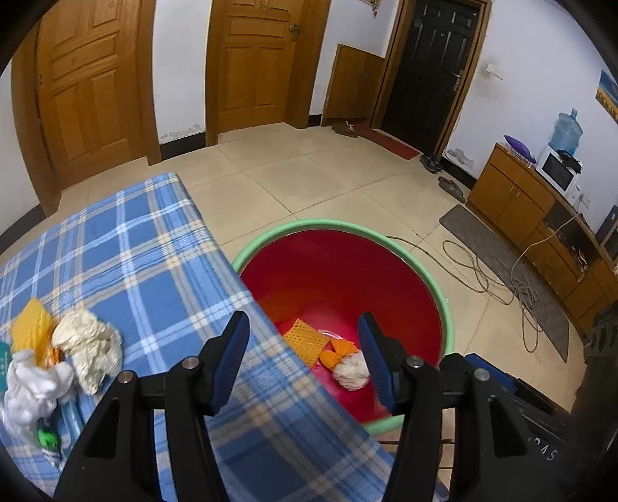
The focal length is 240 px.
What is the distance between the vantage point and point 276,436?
122mm

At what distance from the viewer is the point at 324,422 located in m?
0.133

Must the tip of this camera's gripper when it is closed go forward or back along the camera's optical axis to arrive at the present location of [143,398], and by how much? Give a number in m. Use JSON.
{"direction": "back", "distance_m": 0.072}

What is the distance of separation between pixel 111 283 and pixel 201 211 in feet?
3.233

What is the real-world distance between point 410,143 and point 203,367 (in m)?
2.805

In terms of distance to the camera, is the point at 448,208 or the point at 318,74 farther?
the point at 318,74

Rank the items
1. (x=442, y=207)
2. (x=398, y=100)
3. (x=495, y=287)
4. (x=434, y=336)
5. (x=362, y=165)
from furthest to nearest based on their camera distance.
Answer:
(x=398, y=100)
(x=362, y=165)
(x=442, y=207)
(x=495, y=287)
(x=434, y=336)

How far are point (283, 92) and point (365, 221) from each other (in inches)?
60.91

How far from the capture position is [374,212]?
125.6cm

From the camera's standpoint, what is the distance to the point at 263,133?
5.905 feet

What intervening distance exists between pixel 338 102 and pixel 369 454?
253.2 centimetres

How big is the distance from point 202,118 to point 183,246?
1.601 meters

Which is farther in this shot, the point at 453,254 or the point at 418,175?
the point at 418,175

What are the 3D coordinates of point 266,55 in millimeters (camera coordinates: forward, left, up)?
(1413, 328, 1638)

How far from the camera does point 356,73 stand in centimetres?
181.3

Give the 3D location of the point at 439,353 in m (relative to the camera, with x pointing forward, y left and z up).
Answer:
(0.195, -0.132, -0.098)

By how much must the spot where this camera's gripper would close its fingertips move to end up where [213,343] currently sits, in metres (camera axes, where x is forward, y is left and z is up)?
(-0.041, 0.038, -0.002)

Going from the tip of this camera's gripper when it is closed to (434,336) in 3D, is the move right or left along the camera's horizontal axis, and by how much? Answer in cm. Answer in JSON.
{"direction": "right", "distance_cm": 14.0}

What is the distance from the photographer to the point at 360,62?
1.718 metres

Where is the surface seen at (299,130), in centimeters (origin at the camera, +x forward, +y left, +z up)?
(195.0, 6.5, 113.1)

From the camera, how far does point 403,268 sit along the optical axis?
0.283m

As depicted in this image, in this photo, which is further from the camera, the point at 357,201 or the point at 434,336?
the point at 357,201

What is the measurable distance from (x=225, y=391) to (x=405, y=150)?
254.4cm

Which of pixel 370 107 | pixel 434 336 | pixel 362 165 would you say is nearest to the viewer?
pixel 434 336

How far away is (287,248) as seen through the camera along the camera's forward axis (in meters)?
0.294

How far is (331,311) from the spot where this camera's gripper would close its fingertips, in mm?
309

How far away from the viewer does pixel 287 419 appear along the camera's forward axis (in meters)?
0.131
